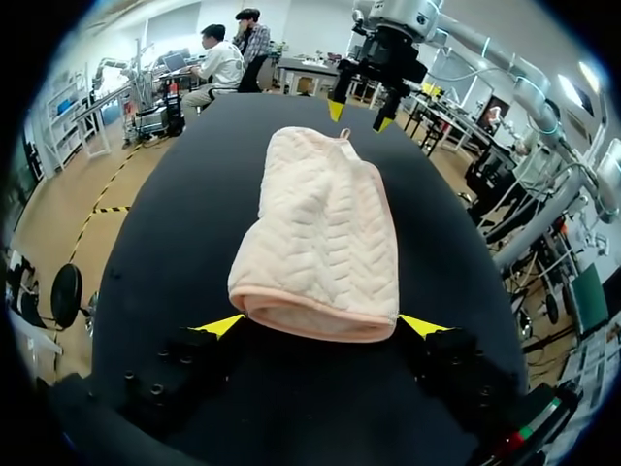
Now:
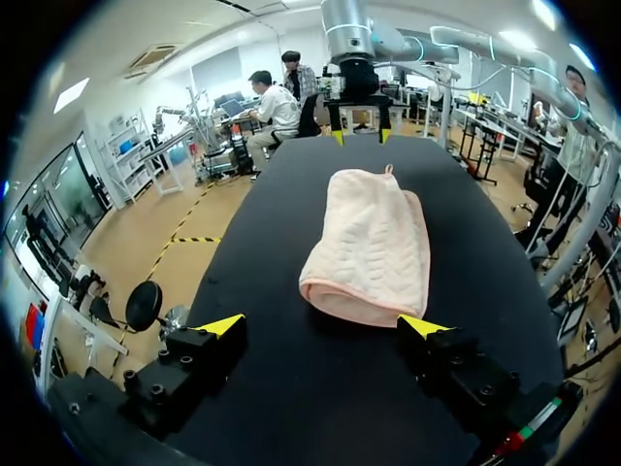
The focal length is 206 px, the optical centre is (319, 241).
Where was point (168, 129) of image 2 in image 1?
[106, 84]
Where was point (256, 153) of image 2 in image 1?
[189, 112]
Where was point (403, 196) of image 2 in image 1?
[364, 167]
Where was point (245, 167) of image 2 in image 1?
[175, 128]
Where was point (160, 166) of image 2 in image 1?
[92, 127]
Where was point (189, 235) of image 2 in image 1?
[111, 204]
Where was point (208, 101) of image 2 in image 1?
[153, 55]
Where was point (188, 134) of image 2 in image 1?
[125, 90]
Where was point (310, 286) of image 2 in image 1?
[245, 296]
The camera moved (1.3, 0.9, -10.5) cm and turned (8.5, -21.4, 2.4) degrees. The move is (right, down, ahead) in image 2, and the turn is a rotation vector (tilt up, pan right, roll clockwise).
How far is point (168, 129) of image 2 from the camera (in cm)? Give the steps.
Match in image 1: (106, 84)
Lens distortion: too large to triangulate
Depth by eye ≈ 246.3 cm
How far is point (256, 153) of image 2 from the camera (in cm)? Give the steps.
Match in image 1: (189, 112)
Lens distortion: too large to triangulate
Depth by eye ≈ 199.8 cm
